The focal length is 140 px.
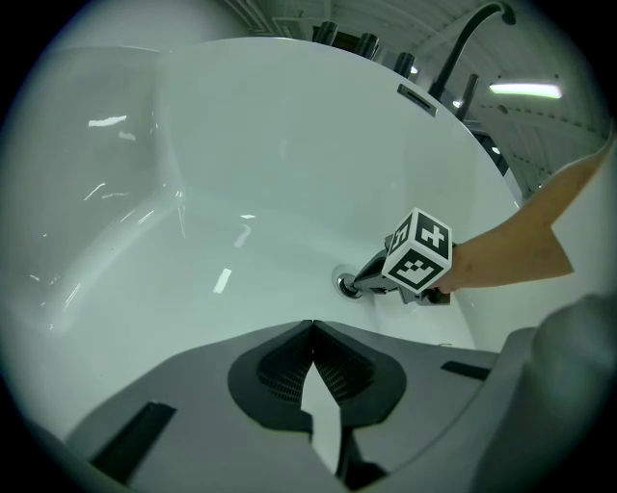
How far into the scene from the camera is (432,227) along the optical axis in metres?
0.16

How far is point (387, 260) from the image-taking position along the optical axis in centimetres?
19.2

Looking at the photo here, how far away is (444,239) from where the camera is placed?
15.2 centimetres

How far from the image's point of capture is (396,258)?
164mm

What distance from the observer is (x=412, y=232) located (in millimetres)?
148

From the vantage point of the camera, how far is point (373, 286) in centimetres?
27.0

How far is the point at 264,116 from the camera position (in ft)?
0.79

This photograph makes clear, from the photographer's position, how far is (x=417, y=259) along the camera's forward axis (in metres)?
0.15
